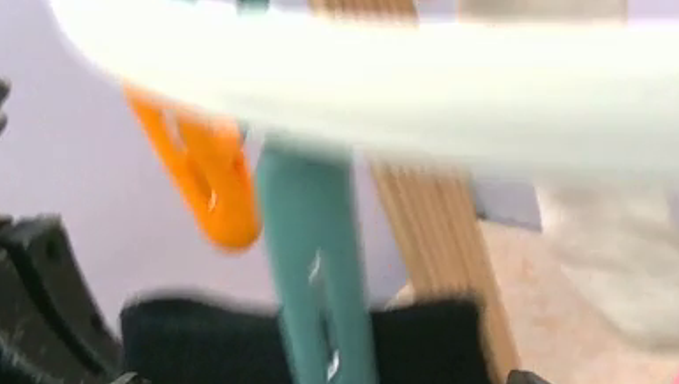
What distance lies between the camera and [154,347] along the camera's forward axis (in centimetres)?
20.8

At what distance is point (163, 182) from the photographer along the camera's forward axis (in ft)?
2.54

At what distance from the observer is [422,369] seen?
173mm

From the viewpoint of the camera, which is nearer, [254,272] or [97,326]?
[97,326]

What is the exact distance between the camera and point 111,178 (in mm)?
744

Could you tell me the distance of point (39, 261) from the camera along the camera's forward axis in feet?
0.89

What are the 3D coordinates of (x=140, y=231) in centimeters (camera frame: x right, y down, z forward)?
(-19.9, 4.1, 76.6)

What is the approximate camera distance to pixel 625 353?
678mm

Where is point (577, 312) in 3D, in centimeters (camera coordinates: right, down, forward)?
(23.9, 12.1, 75.1)

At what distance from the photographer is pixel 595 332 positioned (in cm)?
71.9

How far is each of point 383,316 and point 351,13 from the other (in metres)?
0.22

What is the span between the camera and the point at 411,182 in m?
0.40

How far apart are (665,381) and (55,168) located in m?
0.57

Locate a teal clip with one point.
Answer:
(316, 298)

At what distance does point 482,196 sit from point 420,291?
0.58 metres

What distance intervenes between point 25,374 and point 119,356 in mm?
38
